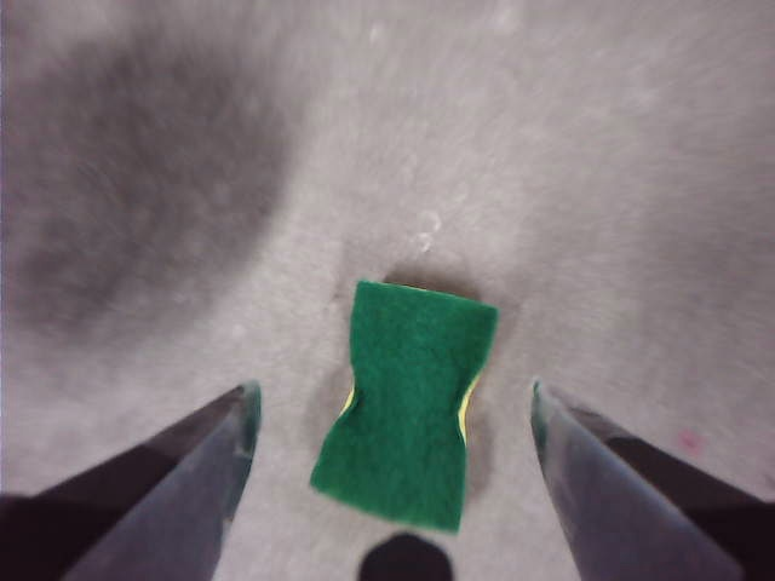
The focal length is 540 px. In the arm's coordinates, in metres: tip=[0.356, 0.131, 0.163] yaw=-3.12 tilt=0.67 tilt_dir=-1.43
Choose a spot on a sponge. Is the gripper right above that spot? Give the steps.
Sponge: at (391, 460)
Spot straight below the gripper: (417, 421)
Offset right in the picture: about -0.011 m
Offset up in the picture: about -0.017 m
Picture right, in the arm's axes = (cos(yaw), sin(yaw)) = (cos(-3.12), sin(-3.12)) = (-1.000, -0.022)
Picture up, in the arm's axes = (-sin(yaw), cos(yaw)) = (0.022, -1.000)
Move = offset right * picture right + offset up * picture up = -0.011 * (-1.000, -0.022) + (-0.017) * (0.022, -1.000) = (0.011, 0.017) m
Target = tip + move = (0.356, 0.131) + (0.011, 0.017) = (0.367, 0.148) m
Distance to move = sqrt(0.011^2 + 0.017^2) = 0.02025 m
Lined up (within 0.02 m)? 0.02025 >= 0.02, so no
